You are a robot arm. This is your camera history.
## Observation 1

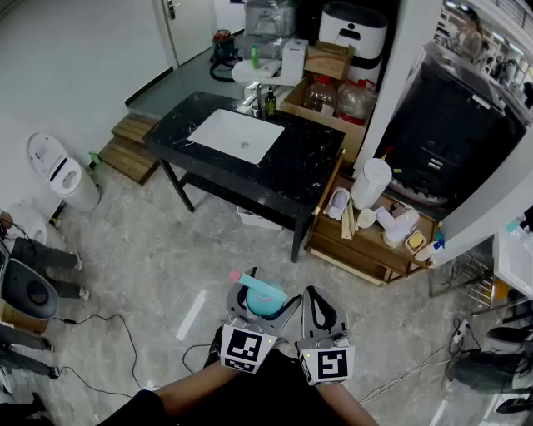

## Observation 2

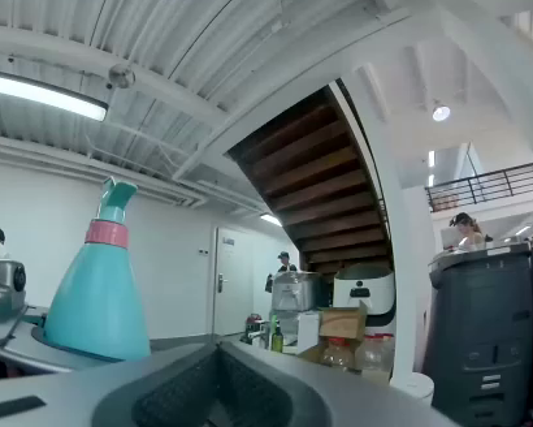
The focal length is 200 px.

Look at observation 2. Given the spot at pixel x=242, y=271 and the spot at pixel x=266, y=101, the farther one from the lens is the spot at pixel x=242, y=271.
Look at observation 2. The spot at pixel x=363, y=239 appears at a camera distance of 249 cm.
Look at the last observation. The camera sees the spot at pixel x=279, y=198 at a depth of 265 cm.
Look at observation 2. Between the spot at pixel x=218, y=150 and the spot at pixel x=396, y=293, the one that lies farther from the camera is the spot at pixel x=218, y=150.
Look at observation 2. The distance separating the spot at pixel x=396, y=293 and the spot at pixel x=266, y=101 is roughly 194 cm.
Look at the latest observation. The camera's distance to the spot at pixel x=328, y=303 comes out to 217 cm.
